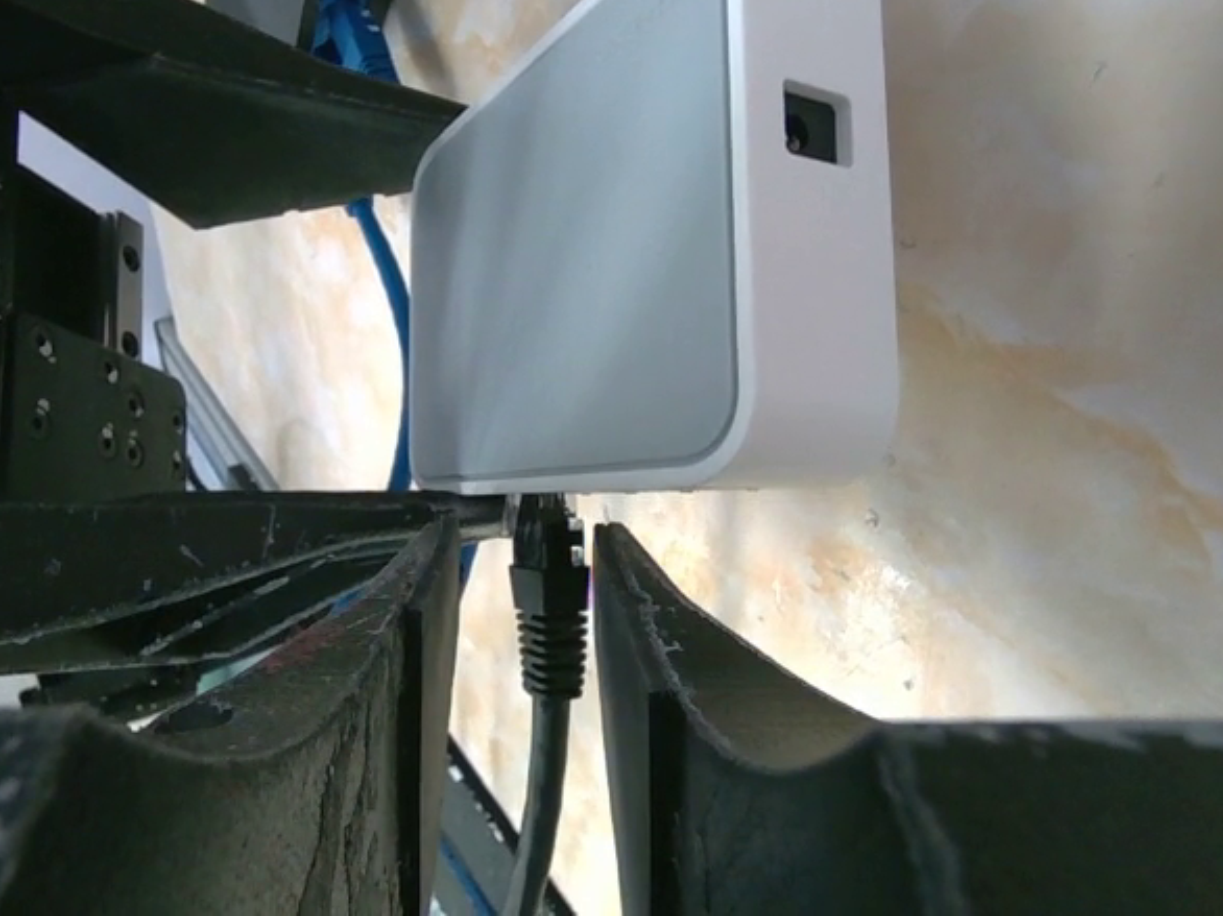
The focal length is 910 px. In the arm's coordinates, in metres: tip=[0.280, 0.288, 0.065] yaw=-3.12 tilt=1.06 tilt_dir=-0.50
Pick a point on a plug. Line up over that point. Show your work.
Plug: pixel (545, 614)
Where the gripper would land: (526, 545)
Gap right in the picture ≈ 0.009 m
Gap up in the picture ≈ -0.008 m
Picture right, in the arm's axes = (cos(yaw), sin(yaw)) = (cos(-3.12), sin(-3.12)) = (-1.000, -0.022)
Picture up, in the arm's axes = (-sin(yaw), cos(yaw)) = (0.022, -1.000)
Move = gap right · picture right + gap up · picture up = 0.009 · (-1.000, -0.022) + (-0.008) · (0.022, -1.000) = (-0.009, 0.008) m
Target = tip + move = (0.280, 0.288) + (-0.009, 0.008) = (0.271, 0.296) m
Length of the move = √((-0.009)² + 0.008²) = 0.012 m
Already lined up (within 0.02 m)? 0.012 < 0.02, so yes
